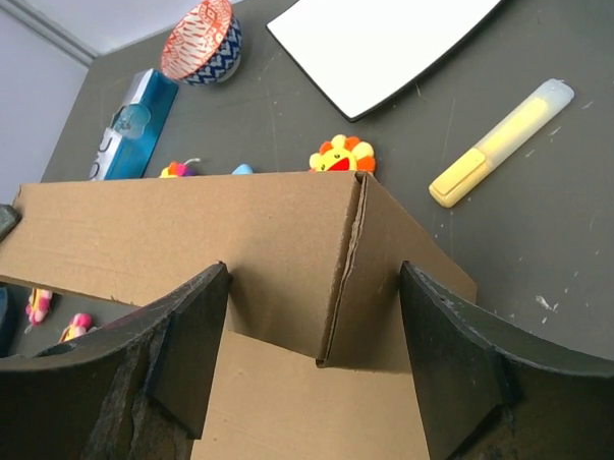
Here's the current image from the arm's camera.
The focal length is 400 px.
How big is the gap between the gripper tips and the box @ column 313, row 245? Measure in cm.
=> 2.3 cm
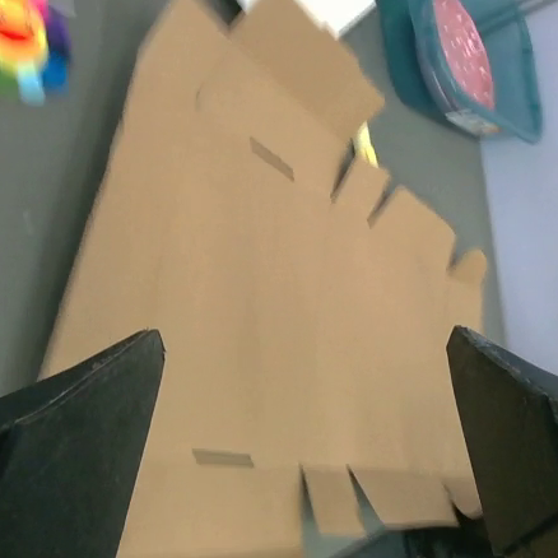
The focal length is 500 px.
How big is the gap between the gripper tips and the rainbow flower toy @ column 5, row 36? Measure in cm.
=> 27.0 cm
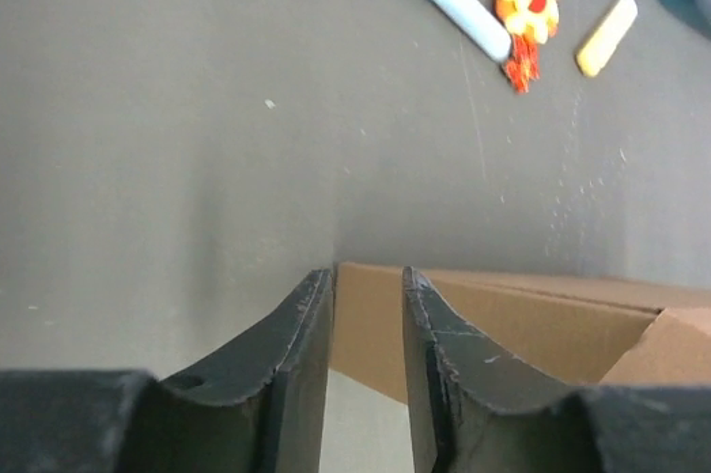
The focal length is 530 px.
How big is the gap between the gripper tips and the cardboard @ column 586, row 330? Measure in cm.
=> 8.1 cm
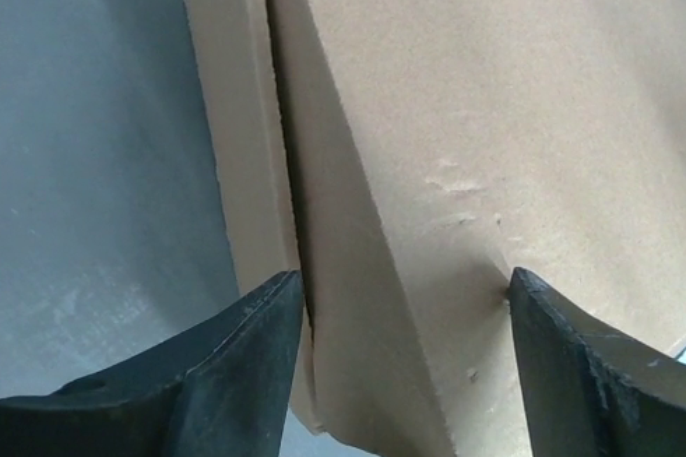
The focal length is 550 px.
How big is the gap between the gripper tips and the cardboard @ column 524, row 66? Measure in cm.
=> 7.3 cm
